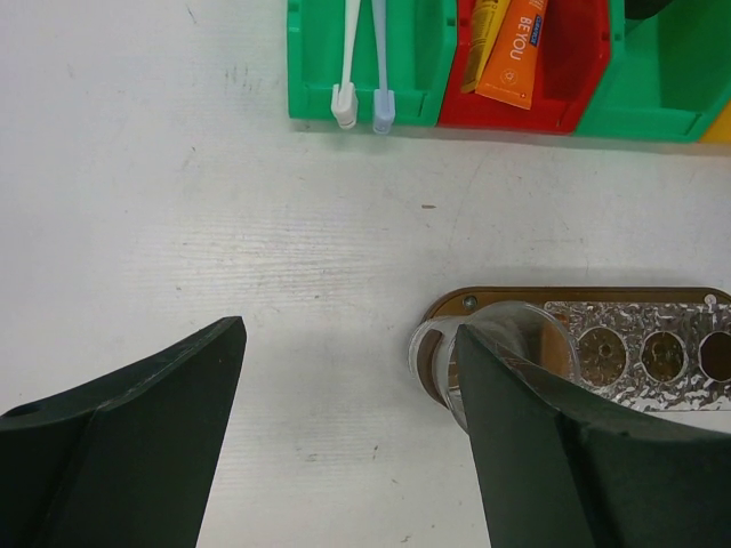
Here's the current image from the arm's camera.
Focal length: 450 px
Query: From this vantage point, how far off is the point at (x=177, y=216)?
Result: Roughly 36.2 cm.
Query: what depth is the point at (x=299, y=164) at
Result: It's roughly 37.8 cm from the lens.
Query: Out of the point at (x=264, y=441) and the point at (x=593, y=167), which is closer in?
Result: It looks like the point at (x=264, y=441) is nearer.
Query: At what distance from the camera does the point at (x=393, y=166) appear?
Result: Maybe 38.9 cm.
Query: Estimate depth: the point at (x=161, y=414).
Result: Roughly 9.2 cm from the viewpoint.
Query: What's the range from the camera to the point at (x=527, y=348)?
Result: Roughly 28.6 cm from the viewpoint.
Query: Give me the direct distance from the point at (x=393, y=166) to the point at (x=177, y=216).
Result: They're about 18.5 cm apart.
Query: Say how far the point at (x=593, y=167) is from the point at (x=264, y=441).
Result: Around 38.0 cm, point to point.
